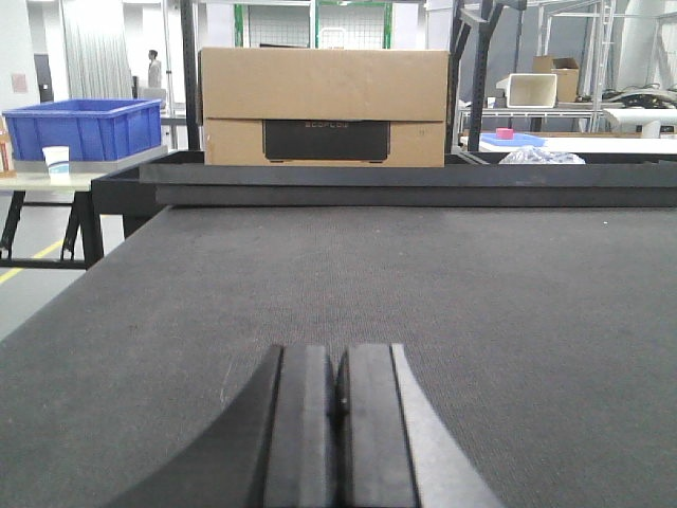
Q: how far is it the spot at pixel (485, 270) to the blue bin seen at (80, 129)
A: My estimate is 118.0 cm.
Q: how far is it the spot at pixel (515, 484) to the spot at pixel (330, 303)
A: My estimate is 27.8 cm.
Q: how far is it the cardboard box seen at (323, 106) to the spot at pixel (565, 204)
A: My estimate is 48.2 cm.
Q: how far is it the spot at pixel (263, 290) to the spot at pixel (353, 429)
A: My estimate is 51.8 cm.
